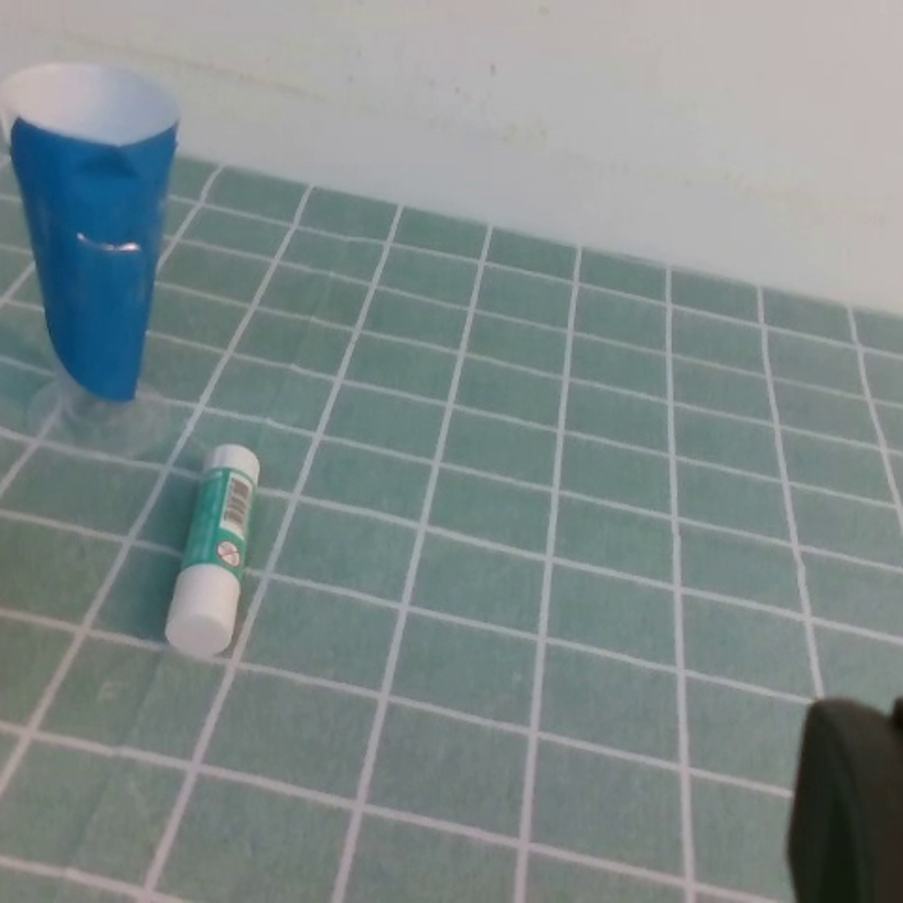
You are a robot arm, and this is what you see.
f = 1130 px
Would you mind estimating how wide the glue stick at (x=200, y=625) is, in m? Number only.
0.020

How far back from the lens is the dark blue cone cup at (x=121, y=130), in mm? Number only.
374

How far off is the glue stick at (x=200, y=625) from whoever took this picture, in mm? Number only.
354

